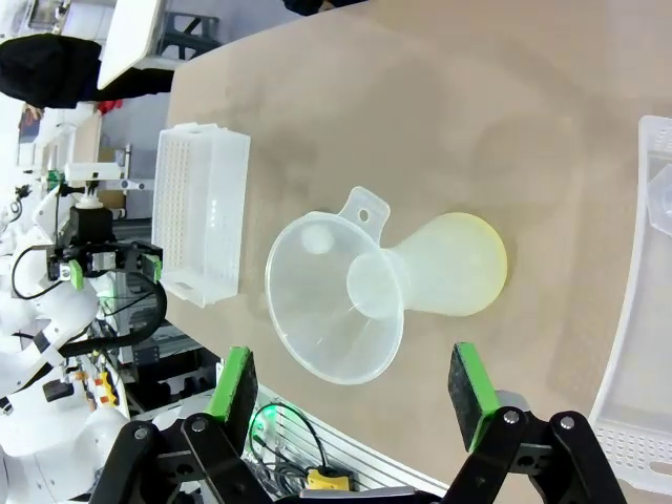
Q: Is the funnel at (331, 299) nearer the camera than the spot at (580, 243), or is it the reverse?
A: The funnel at (331, 299)
